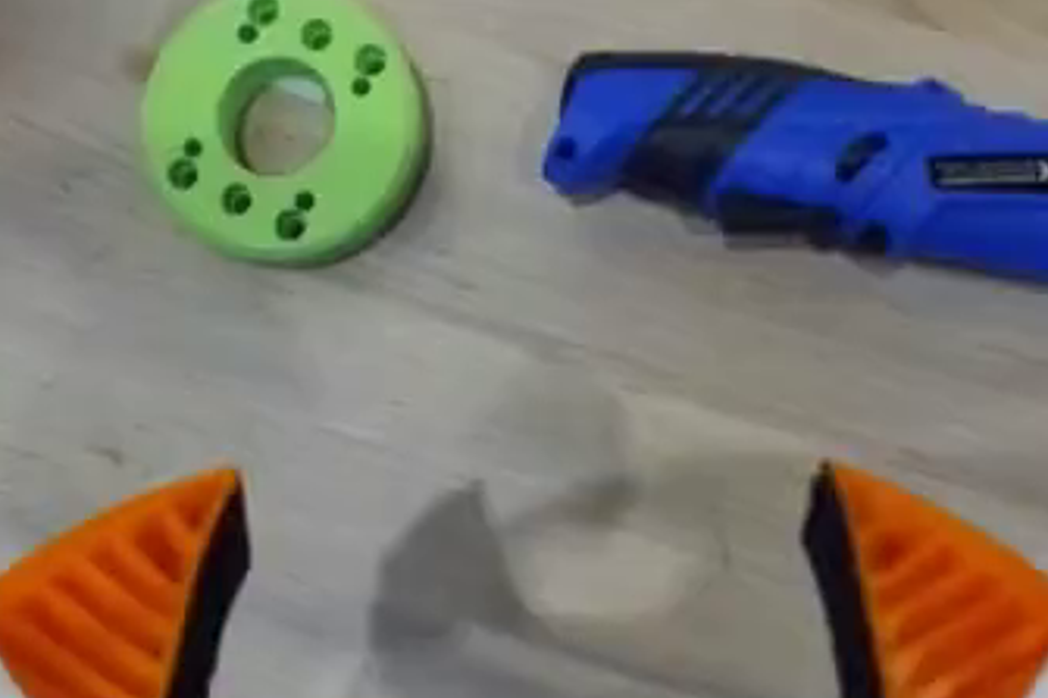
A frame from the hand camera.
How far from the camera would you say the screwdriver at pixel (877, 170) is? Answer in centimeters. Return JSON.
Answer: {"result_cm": 32}
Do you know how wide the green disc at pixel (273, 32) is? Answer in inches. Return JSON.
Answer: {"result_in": 4}
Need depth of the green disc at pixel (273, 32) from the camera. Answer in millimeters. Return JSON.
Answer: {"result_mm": 359}
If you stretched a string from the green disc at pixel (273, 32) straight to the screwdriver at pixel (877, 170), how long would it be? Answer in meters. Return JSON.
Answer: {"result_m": 0.19}
